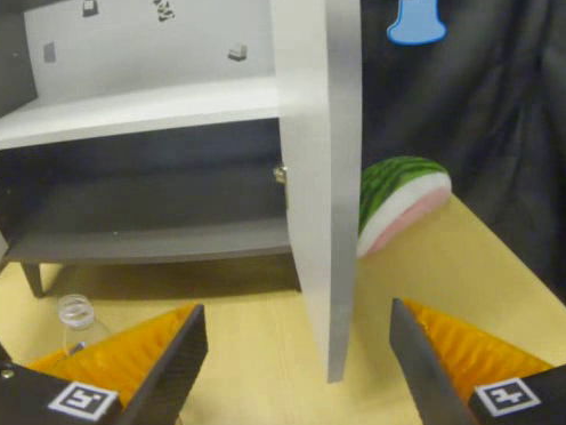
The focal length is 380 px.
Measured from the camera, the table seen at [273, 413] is 39.3 centimeters away.
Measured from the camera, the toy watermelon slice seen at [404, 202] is 61.9 centimeters away.
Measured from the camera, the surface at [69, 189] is 67.4 centimeters away.
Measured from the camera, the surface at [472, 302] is 51.8 centimeters away.
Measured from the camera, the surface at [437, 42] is 69.4 centimeters away.
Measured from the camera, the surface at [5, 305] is 54.5 centimeters away.
